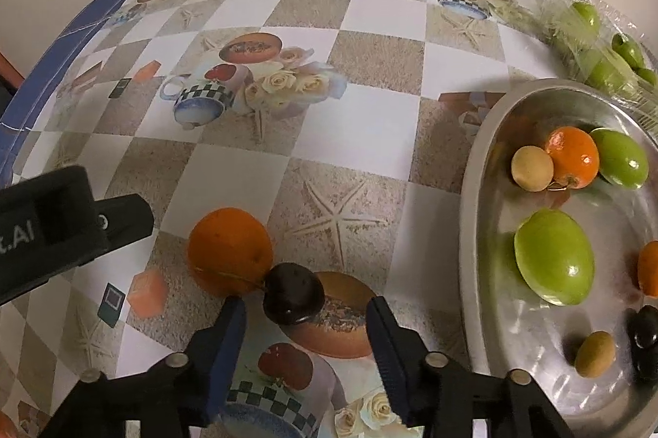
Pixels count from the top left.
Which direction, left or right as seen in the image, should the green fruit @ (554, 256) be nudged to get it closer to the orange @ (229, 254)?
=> left
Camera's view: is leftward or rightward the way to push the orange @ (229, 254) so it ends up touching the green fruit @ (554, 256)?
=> rightward
